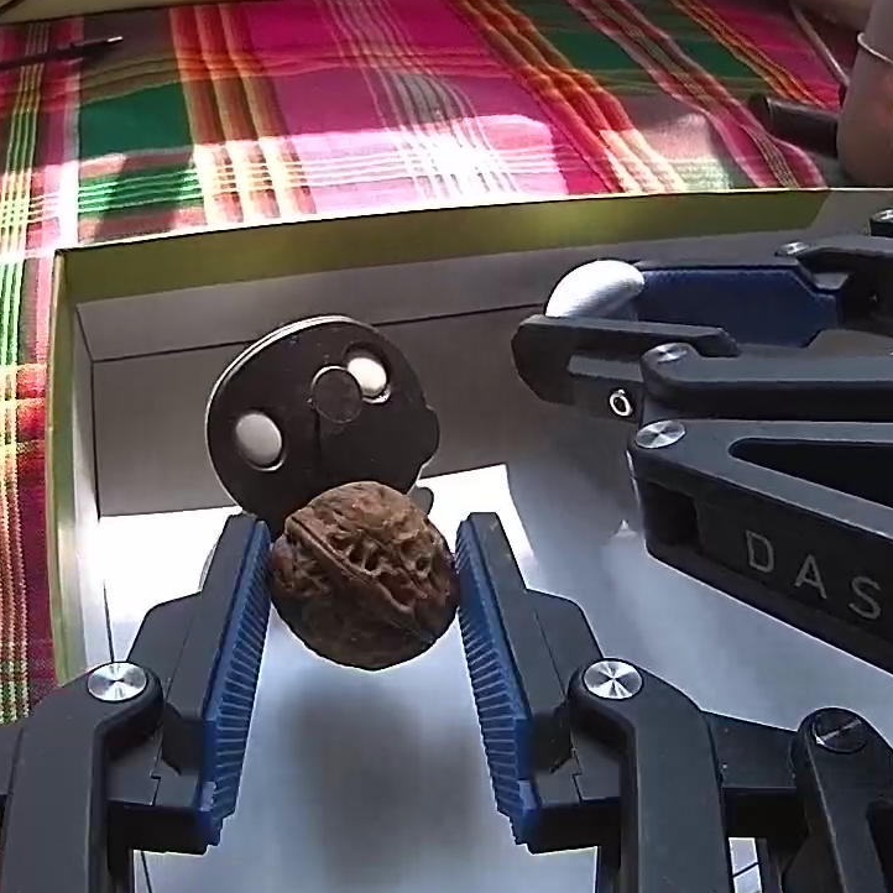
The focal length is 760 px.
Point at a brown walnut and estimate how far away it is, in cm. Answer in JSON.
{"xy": [364, 580], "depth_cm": 10.8}
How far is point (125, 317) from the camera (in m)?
0.159
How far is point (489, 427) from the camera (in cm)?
16.7
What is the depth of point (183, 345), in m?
0.170
